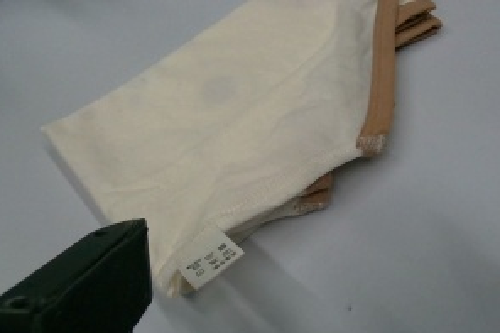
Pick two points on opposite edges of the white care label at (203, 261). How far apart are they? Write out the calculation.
Physical size: about 2.0 cm
Opposite edges: (186, 279), (228, 237)
Size in pixels = sqrt((228 - 186)^2 + (279 - 237)^2) = 59 px
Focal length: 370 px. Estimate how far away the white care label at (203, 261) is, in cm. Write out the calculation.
Depth = focal length * physical size / size in pixels = 370 * 2.0 / 59 = 12.5 cm
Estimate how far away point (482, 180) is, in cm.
16.0
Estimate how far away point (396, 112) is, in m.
0.19
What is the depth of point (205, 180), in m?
0.17
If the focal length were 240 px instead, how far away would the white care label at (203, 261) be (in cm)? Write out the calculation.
Depth = focal length * physical size / size in pixels = 240 * 2.0 / 59 = 8.1 cm
